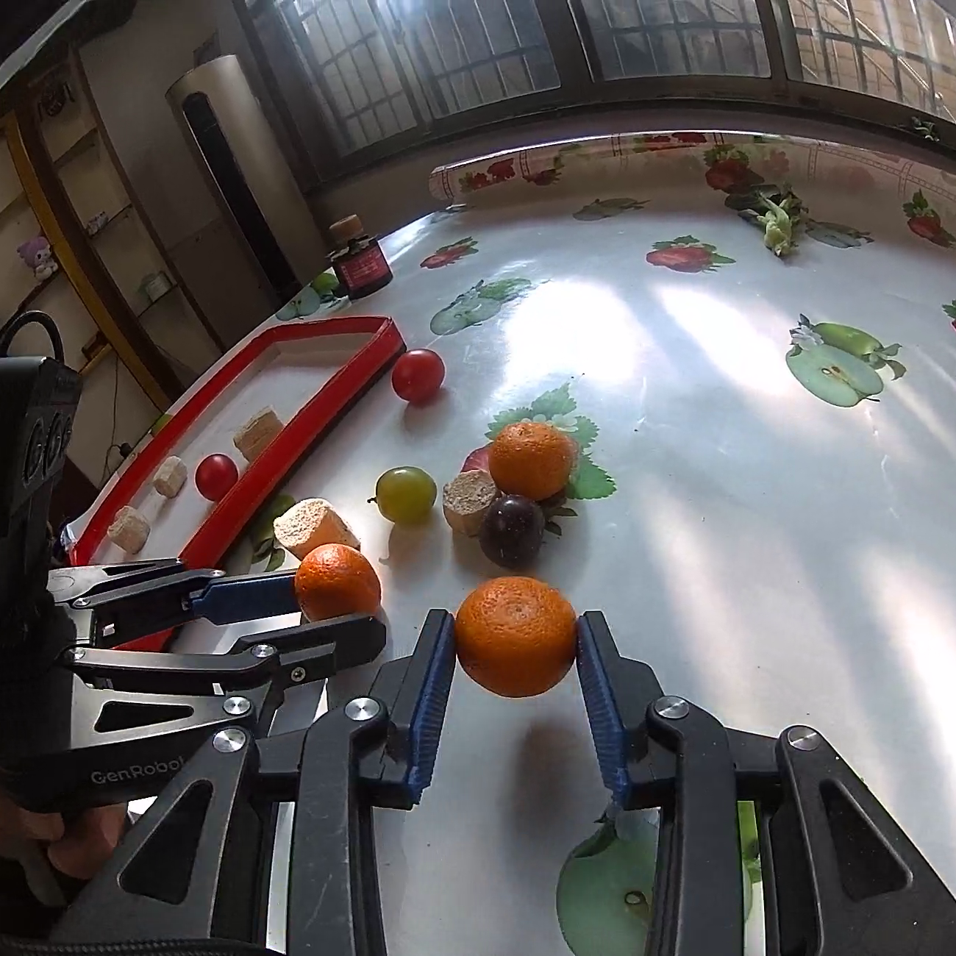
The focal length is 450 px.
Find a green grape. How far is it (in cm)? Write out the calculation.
Position in the image: (404, 493)
Edges: (394, 521), (415, 467)
Size in pixels = √((415 − 394)² + (521 − 467)²) = 58 px
Real size ≈ 2.6 cm
Distance = focal length × real size ÷ size in pixels = 450 × 2.6 ÷ 58 = 20.2 cm
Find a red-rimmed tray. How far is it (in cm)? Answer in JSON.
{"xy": [225, 519], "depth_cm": 22.0}
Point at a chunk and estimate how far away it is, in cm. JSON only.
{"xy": [310, 526], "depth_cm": 18.5}
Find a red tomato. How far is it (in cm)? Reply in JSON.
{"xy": [417, 376], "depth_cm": 25.5}
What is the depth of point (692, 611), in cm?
14.8
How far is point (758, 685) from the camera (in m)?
0.12
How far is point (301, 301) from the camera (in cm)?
46.2
